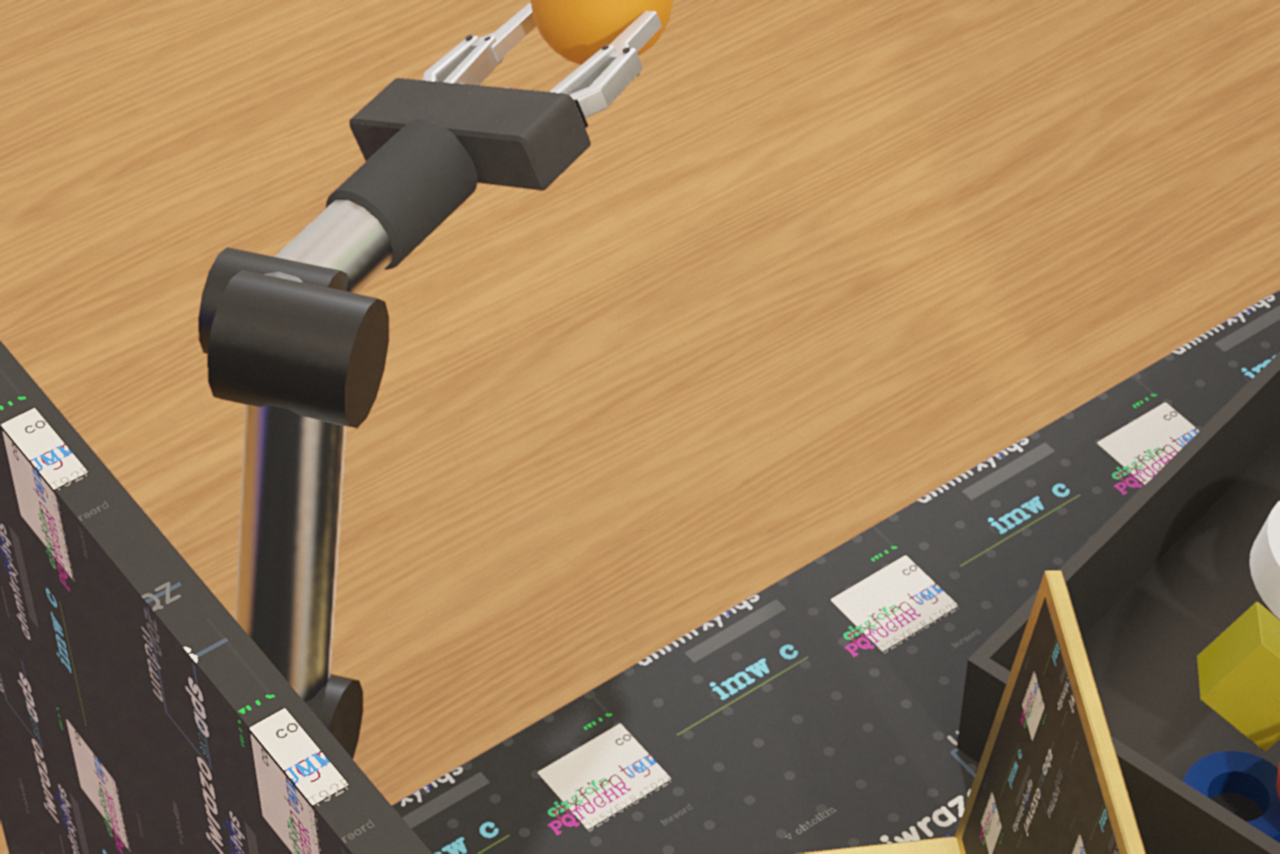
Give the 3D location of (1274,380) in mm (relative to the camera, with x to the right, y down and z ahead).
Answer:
(353, -26, 1708)

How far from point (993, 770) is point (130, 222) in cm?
181.8

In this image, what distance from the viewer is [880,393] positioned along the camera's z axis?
2.977m

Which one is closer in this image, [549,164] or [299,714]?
[299,714]

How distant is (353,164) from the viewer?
126.00 inches

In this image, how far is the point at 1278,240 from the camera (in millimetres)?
3125

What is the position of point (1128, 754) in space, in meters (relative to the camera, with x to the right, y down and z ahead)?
(0.243, 0.163, 1.525)

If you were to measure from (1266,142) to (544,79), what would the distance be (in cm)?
76.7

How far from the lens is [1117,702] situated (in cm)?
163.7

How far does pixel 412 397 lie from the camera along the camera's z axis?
9.753ft

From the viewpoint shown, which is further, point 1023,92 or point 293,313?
point 1023,92

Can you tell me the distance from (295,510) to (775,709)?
0.391m

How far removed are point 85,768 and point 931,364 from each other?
6.115 ft

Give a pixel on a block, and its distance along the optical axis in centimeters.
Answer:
[1245,676], 153.8 centimeters

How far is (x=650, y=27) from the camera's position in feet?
5.574

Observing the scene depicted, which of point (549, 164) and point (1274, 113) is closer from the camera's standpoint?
point (549, 164)

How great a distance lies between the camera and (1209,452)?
5.515 ft

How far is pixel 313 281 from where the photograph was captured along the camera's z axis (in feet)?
5.129
